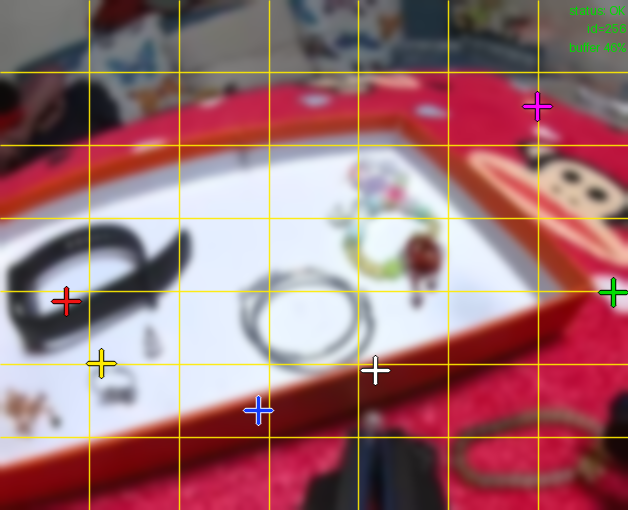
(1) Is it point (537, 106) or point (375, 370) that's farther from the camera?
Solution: I'd go with point (537, 106).
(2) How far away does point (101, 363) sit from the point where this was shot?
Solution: It's about 15.2 cm away.
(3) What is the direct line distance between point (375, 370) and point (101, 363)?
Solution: Around 11.6 cm.
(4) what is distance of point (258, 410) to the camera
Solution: Depth: 11.0 cm.
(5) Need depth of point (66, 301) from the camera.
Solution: The depth is 18.2 cm.
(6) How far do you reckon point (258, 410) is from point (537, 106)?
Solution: Approximately 48.4 cm.
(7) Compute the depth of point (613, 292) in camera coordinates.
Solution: Maybe 18.3 cm.
